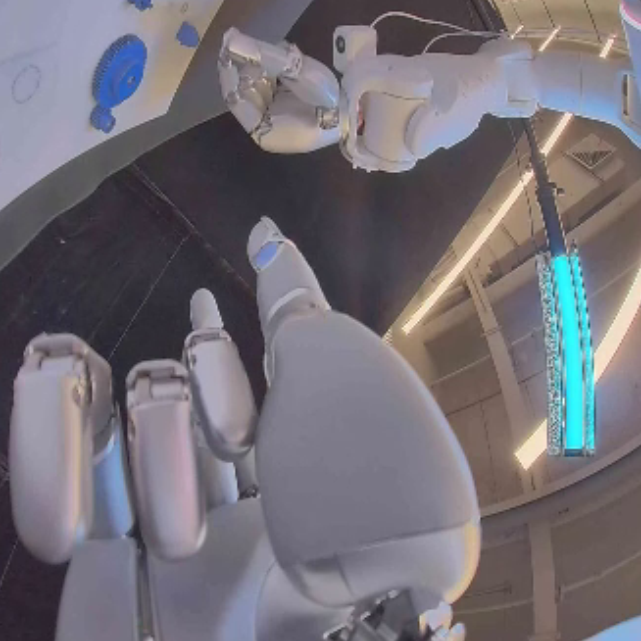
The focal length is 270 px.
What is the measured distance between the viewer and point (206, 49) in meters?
0.285

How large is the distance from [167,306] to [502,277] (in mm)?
3307

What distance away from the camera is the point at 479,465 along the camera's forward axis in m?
2.284

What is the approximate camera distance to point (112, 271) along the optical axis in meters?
0.629

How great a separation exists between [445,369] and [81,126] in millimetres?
3008

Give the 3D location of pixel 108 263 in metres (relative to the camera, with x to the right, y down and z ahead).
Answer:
(-0.622, -0.147, 0.617)

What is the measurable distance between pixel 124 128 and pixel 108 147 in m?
0.028

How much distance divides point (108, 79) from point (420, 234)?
1353 millimetres

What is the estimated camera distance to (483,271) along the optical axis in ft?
9.254

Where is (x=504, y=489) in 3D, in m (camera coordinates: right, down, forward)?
(1.839, 1.259, 2.054)

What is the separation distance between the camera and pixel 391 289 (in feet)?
4.632

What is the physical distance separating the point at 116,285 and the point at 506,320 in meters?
3.270

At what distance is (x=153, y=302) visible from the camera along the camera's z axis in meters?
0.731

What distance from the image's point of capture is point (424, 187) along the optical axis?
3.846ft

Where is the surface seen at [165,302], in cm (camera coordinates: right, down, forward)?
(-49.3, -5.1, 75.2)

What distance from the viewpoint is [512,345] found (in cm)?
239.9

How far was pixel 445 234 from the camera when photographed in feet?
4.382

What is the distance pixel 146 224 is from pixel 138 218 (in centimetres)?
3.0
